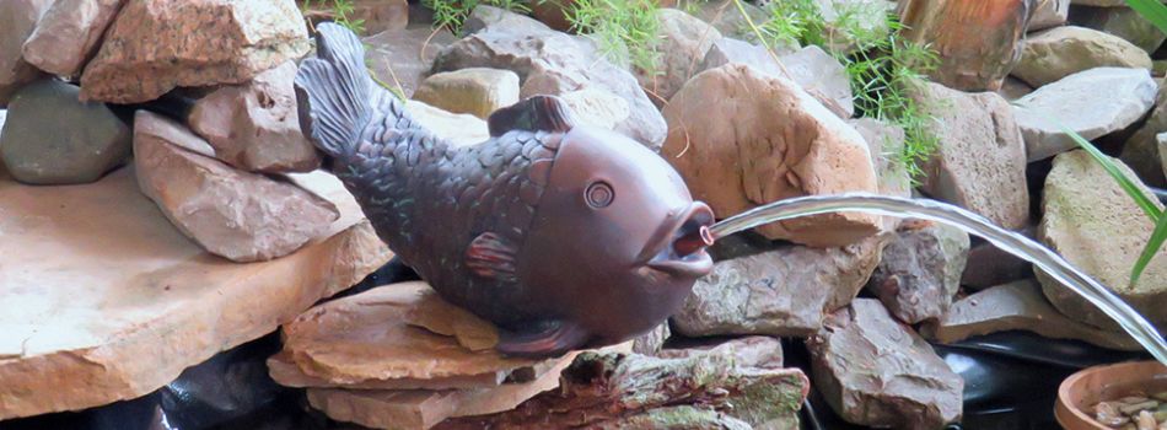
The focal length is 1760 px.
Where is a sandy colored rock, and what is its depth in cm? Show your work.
Position in the image: (387, 339)
Endpoints: (284, 332), (544, 366)
Size in the image = √((544 - 284)² + (366 - 332)²) = 262 px
Real size ≈ 19.8 cm
Distance = focal length · real size / size in the image = 1760 · 19.8 / 262 = 133.0 cm
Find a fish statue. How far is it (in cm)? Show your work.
Position in the image: (512, 208)
Endpoints: (299, 101), (686, 296)
Size in the image = √((686 - 299)² + (296 - 101)²) = 433 px
Real size ≈ 31.5 cm
Distance = focal length · real size / size in the image = 1760 · 31.5 / 433 = 128.0 cm
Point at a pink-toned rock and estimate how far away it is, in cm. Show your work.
Position in the image: (767, 152)
Endpoints: (673, 98), (877, 216)
Size in the image = √((877 - 673)² + (216 - 98)²) = 236 px
Real size ≈ 23.8 cm
Distance = focal length · real size / size in the image = 1760 · 23.8 / 236 = 177.5 cm
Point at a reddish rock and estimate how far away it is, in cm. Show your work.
Position in the image: (222, 197)
Endpoints: (134, 150), (313, 238)
Size in the image = √((313 - 134)² + (238 - 150)²) = 199 px
Real size ≈ 15.4 cm
Distance = focal length · real size / size in the image = 1760 · 15.4 / 199 = 136.2 cm
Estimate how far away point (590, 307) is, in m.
1.26
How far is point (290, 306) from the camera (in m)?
1.35
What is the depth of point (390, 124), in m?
1.34
